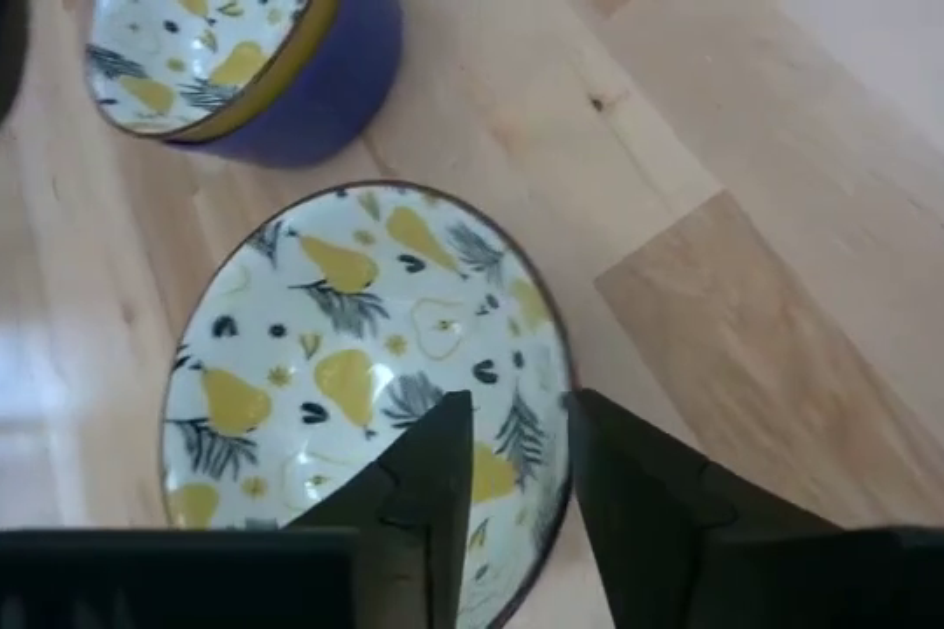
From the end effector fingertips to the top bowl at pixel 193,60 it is 9.0 in.
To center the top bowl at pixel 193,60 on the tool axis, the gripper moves 5.2 in to the left and 3.1 in up.
